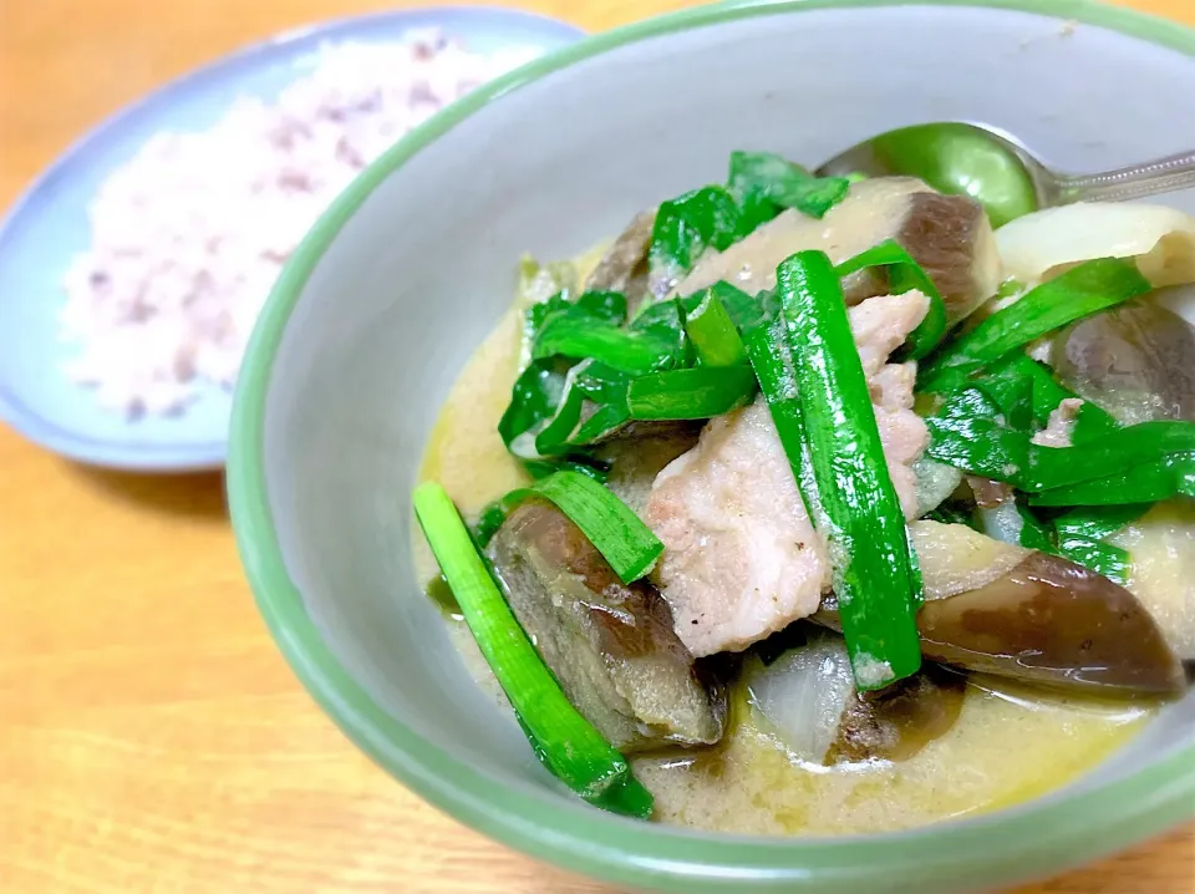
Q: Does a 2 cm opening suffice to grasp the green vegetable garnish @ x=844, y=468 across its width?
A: Yes.
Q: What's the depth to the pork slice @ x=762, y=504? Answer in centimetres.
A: 15.8 cm.
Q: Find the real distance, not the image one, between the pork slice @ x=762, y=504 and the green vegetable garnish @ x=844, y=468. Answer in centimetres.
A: 1.2 cm.
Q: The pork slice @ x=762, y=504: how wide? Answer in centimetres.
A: 2.1 cm.
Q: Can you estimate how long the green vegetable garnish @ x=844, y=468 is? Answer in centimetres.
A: 4.7 cm.
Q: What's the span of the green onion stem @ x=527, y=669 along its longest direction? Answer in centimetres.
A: 4.7 cm.
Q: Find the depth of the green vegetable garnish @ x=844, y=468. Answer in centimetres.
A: 15.0 cm.
